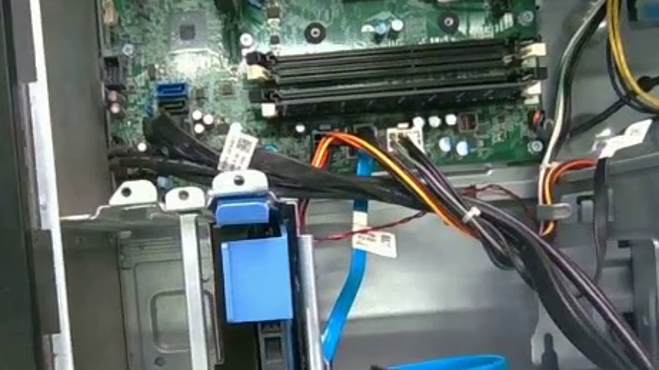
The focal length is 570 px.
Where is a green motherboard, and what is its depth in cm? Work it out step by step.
Location: (323, 6)
Endpoints: (102, 35), (536, 35)
Size in pixels = 536 - 102 = 434 px
Physical size ≈ 24.4 cm
Distance from the camera = focal length * physical size / size in pixels = 570 * 24.4 / 434 = 32.0 cm
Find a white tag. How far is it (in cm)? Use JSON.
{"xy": [370, 242], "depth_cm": 27.6}
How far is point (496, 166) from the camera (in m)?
0.325
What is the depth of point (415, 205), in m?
0.271
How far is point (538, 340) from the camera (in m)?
0.281
